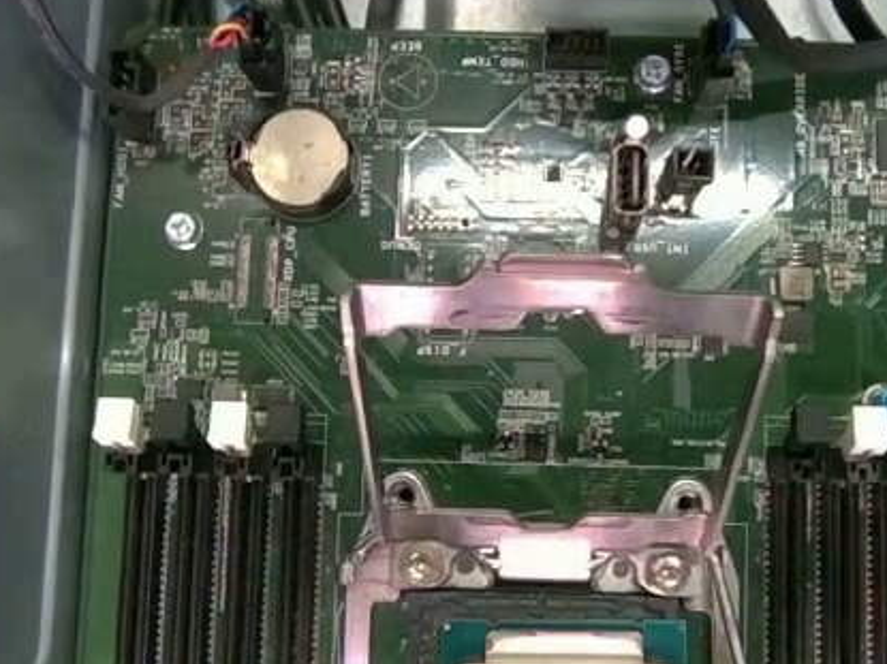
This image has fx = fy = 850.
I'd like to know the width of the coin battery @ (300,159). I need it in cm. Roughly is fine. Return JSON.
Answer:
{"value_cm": 2}
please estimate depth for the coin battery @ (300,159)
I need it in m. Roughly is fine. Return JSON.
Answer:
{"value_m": 0.17}
